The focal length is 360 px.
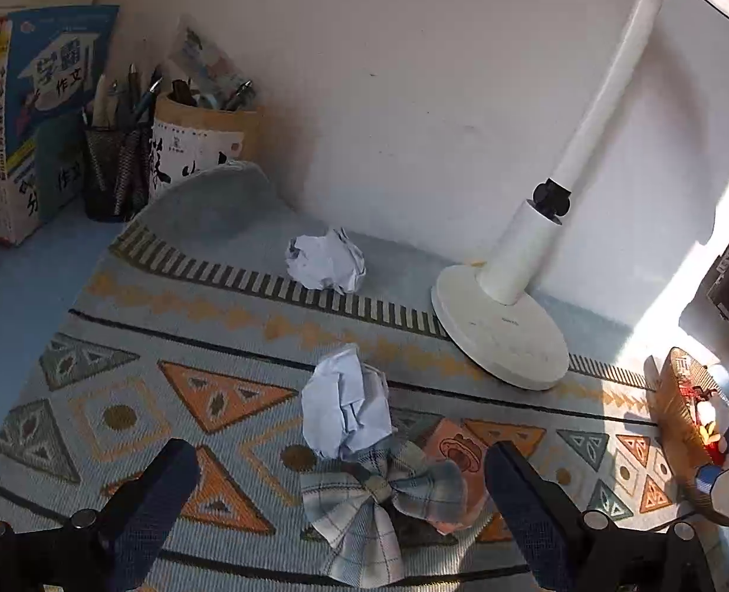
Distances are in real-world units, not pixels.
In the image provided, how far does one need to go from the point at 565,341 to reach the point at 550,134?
231 millimetres

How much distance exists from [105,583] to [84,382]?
16.3cm

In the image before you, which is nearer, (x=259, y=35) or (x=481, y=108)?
(x=259, y=35)

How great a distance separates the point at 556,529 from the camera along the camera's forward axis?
0.06 metres

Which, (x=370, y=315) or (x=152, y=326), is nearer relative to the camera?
(x=152, y=326)

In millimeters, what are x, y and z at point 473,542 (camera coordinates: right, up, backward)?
(65, -136, -164)

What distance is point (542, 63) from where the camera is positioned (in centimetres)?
27.2

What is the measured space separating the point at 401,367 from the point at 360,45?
0.28 m

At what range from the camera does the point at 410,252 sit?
388mm

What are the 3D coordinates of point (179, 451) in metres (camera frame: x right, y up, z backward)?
(-0.052, -0.043, -0.085)

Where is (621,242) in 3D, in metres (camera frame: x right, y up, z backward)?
(0.343, 0.083, -0.393)

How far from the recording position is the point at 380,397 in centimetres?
16.9

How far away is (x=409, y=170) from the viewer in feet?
1.15

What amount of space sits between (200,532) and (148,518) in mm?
85

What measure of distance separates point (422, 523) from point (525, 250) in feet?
0.83

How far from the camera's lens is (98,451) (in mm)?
132

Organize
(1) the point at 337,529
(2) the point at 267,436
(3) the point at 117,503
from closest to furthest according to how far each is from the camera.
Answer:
(3) the point at 117,503 → (1) the point at 337,529 → (2) the point at 267,436

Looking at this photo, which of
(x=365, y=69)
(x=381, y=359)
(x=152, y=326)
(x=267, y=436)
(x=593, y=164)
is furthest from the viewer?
(x=593, y=164)

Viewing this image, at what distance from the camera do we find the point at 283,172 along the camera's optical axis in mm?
343

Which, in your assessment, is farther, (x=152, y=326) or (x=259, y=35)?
(x=259, y=35)

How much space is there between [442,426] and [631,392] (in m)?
0.33

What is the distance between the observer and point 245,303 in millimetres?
252

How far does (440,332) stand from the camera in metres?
0.30
